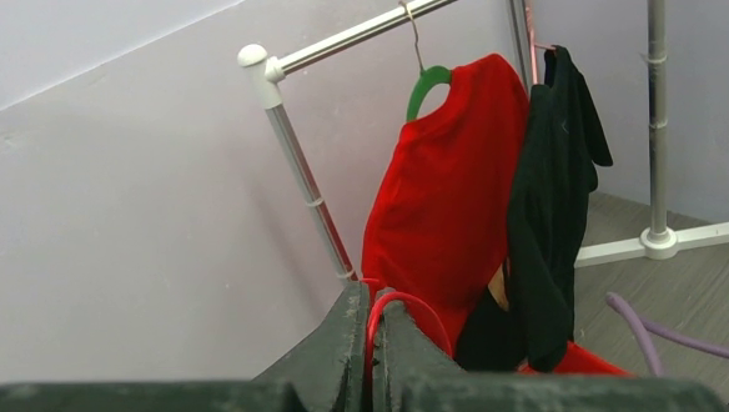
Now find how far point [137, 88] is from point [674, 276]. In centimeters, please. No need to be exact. 84 centimeters
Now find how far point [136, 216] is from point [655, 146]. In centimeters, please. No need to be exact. 73 centimeters
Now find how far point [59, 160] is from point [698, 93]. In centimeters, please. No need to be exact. 93 centimeters
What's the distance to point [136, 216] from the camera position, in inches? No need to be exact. 28 inches
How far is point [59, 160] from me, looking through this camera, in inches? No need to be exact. 25 inches
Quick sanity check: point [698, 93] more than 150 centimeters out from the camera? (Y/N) N
